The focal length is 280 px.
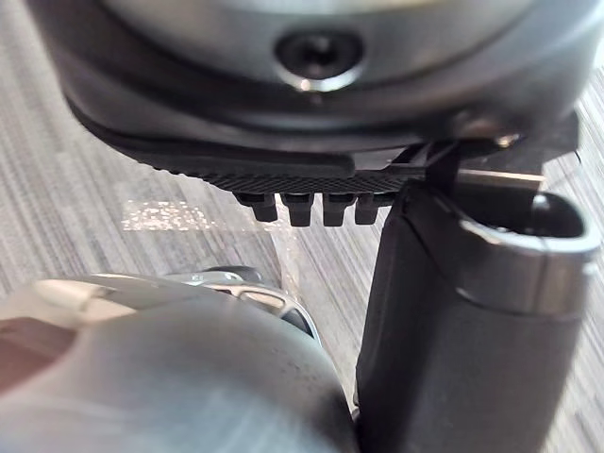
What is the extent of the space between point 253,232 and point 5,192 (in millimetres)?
433

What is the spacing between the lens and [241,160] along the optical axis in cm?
6.0

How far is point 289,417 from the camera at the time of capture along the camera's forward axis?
6.8cm

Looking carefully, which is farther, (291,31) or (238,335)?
(238,335)

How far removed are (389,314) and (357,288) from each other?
20.29 inches

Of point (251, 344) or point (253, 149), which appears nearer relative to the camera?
point (253, 149)

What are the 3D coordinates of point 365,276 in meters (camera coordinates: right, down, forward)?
(0.104, 0.070, 0.567)

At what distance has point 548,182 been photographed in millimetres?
605

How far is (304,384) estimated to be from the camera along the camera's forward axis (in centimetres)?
8.2

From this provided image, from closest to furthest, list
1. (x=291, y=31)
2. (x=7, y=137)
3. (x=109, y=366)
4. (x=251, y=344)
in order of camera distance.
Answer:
(x=291, y=31), (x=109, y=366), (x=251, y=344), (x=7, y=137)

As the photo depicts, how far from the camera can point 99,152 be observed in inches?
19.60

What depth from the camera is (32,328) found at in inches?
2.88

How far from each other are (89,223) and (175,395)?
573 millimetres

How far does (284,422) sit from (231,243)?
479 mm

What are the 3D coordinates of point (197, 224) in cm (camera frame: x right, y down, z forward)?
(-21.4, -3.2, 51.4)

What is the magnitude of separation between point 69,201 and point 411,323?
2.083ft

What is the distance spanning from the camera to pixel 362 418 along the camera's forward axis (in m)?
0.071

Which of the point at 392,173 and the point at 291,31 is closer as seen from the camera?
the point at 291,31

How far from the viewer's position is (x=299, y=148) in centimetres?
5.3

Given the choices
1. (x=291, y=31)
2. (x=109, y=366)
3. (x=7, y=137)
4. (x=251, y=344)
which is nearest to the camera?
(x=291, y=31)

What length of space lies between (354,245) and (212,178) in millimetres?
495

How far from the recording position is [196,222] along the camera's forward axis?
0.513m

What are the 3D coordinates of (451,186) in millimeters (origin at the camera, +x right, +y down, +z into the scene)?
(25, -10, 51)
